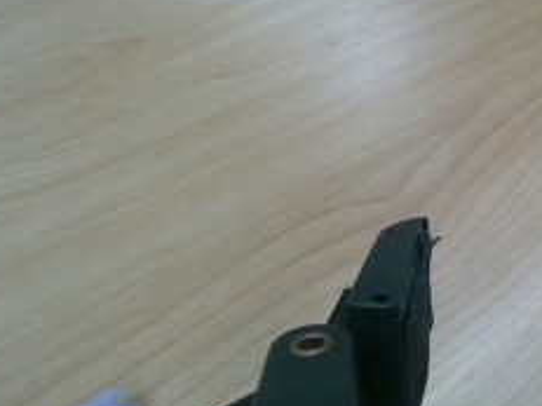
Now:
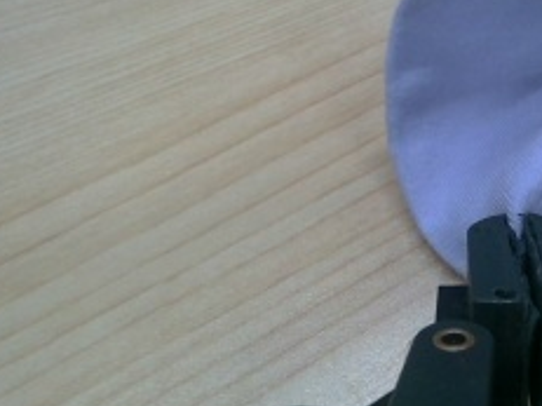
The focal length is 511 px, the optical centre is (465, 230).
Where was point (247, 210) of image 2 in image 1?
out of view
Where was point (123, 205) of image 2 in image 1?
out of view
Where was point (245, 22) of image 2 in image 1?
out of view
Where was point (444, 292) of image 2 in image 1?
on the gripper
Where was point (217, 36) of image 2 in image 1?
out of view
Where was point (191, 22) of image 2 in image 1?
out of view
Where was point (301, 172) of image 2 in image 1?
out of view
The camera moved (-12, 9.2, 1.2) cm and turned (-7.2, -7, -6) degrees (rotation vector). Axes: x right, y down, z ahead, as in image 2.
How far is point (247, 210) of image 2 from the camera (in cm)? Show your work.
In image 1: out of view, so can't triangulate
Depth ≈ 12.8 cm
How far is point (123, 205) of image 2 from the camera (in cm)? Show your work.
In image 1: out of view, so can't triangulate
Depth ≈ 12.9 cm
